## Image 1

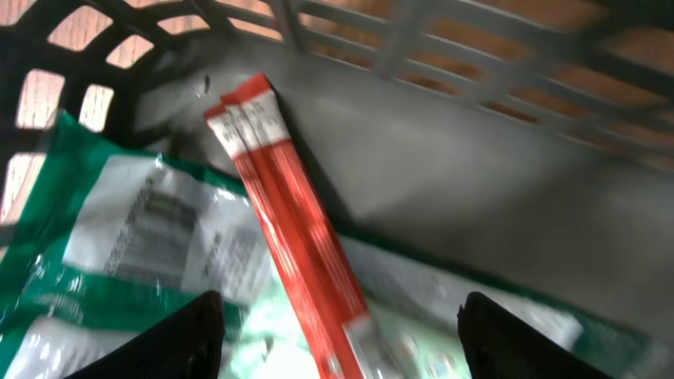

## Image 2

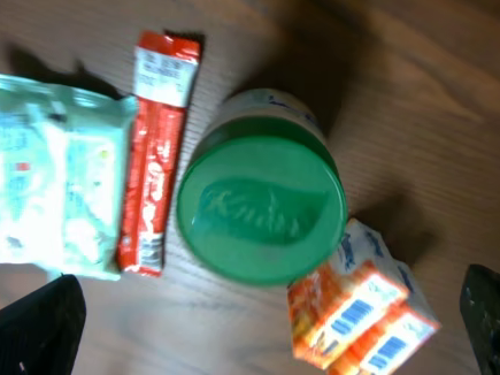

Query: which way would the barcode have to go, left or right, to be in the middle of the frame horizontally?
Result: left
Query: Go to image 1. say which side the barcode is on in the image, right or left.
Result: left
